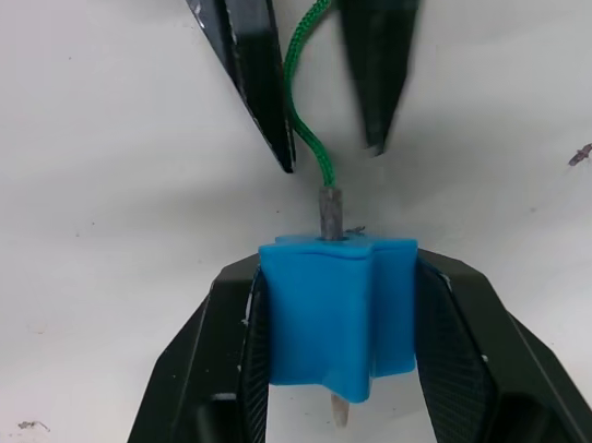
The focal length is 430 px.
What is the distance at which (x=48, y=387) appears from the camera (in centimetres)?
11.0

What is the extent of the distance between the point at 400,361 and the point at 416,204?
41mm

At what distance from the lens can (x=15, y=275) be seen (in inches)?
4.35

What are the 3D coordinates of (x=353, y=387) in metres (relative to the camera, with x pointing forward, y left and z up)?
(0.078, -0.011, -0.031)

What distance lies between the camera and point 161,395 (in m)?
0.06

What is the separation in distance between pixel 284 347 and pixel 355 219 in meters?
0.04

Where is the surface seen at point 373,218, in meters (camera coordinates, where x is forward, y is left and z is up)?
(0.109, -0.020, 0.001)

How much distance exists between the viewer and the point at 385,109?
3.45 inches

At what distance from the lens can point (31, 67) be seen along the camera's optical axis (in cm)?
11.1

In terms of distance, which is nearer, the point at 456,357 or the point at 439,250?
the point at 456,357

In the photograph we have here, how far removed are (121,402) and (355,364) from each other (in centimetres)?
6.8

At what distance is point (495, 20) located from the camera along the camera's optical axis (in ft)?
0.37

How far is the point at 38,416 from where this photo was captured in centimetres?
11.0

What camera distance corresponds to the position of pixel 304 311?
0.08m

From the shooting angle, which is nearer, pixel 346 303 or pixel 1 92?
pixel 346 303

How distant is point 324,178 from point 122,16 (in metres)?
0.07

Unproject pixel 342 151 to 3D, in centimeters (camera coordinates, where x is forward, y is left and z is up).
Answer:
(10.9, -1.2, 1.8)

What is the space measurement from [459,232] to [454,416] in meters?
0.05

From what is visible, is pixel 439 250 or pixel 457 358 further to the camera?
pixel 439 250

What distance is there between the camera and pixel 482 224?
110mm
